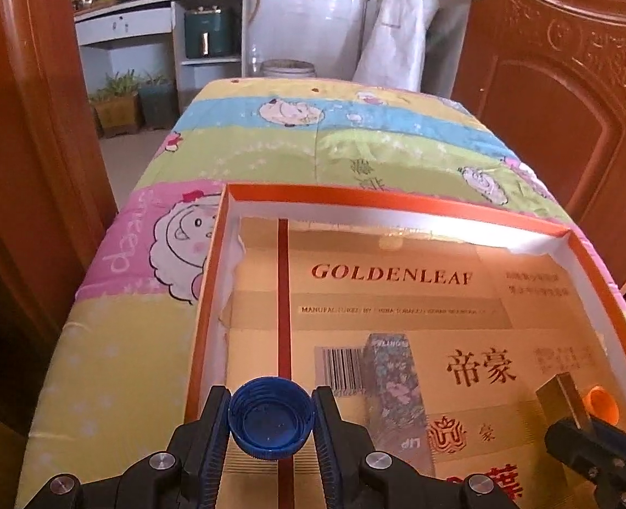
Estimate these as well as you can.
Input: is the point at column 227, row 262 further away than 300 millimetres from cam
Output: Nope
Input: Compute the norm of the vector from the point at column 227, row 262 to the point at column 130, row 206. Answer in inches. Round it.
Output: About 5 inches
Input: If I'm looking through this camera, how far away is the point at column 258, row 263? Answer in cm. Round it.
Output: About 20 centimetres
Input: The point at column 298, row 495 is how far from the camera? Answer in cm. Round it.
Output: About 11 centimetres
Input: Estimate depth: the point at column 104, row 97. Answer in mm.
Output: About 1410 millimetres
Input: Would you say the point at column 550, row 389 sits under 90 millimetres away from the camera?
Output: Nope
